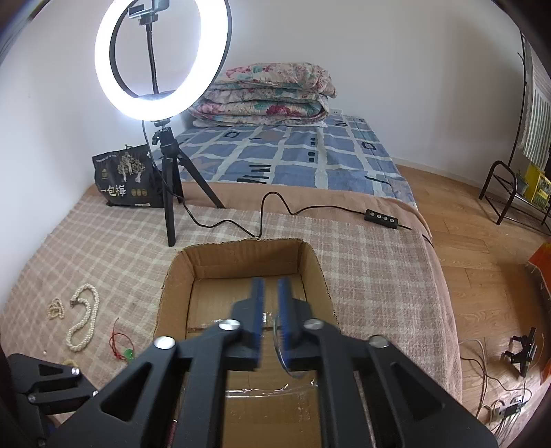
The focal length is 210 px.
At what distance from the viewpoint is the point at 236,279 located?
0.283 m

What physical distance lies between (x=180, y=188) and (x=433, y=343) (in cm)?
52.2

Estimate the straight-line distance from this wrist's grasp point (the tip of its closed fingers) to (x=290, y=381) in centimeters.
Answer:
13.5

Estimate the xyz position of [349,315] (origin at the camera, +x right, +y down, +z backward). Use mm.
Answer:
(98, 109, -237)

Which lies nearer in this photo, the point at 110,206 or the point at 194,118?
the point at 110,206

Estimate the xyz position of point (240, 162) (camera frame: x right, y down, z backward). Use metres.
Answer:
(-0.093, -0.201, -0.616)

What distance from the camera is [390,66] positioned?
887mm

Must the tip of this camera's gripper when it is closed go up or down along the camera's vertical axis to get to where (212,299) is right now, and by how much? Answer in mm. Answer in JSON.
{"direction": "down", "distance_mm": 55}

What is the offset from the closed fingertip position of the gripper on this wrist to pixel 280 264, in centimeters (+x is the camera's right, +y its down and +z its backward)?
(1.2, 1.1, -14.9)

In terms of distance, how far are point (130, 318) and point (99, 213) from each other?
366 mm

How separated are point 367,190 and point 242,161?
1.226 ft

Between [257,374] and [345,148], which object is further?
[345,148]

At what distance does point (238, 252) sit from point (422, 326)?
269mm

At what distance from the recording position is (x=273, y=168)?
572mm

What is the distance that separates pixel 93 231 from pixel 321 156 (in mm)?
688

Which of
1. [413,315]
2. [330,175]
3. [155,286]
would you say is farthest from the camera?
[330,175]

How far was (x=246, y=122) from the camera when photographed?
93.8 cm

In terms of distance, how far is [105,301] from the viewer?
0.251m

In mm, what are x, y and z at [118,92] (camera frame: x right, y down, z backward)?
(-248, -222, -222)

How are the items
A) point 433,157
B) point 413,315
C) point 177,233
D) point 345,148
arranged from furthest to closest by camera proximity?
point 433,157 → point 345,148 → point 177,233 → point 413,315

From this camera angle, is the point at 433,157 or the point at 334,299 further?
the point at 433,157

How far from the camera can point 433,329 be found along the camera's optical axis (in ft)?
0.649

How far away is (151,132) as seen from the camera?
0.779m

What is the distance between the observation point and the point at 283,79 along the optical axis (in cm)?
74.5

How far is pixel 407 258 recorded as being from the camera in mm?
295

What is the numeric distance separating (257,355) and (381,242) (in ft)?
1.062

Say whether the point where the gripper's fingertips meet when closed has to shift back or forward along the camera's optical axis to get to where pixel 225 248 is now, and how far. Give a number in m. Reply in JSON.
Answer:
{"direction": "forward", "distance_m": 0.130}
